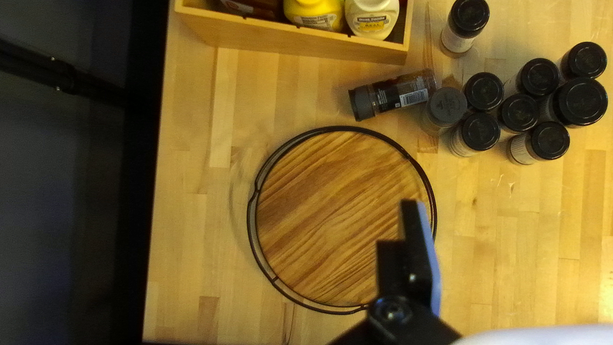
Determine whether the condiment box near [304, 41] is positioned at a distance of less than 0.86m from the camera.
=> Yes.
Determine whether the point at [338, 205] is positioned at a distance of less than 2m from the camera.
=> Yes.
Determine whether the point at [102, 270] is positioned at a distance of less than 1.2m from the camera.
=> Yes.
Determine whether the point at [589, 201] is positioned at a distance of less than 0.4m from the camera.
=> No.
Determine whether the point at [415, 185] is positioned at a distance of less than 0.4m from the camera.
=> No.
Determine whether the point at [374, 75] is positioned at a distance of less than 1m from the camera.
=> Yes.
